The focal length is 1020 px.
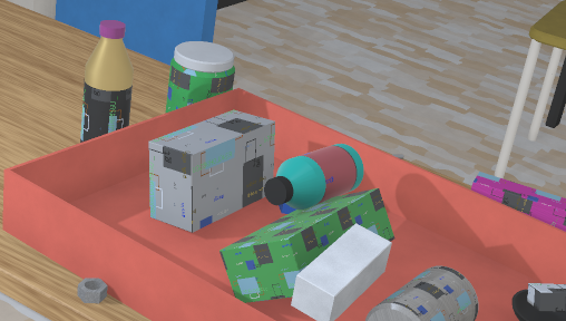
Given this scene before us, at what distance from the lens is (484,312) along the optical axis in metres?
1.111

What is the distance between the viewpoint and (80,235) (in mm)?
1042

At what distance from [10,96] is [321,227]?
0.606 meters

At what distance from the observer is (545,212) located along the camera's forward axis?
1279mm

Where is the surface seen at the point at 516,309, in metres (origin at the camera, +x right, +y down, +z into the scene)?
(0.251, 0.160, 1.088)

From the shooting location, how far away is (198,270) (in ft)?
3.614

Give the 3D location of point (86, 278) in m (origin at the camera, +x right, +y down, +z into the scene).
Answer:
(-0.201, 0.120, 1.038)

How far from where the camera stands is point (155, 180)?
1163 mm

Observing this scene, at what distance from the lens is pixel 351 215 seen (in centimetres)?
106.9

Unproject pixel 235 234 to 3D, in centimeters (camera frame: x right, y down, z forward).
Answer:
(-5.5, 8.6, 118.1)

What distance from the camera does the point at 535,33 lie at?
274.1 cm

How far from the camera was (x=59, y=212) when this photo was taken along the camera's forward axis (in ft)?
3.451

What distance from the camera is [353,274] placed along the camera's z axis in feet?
3.164
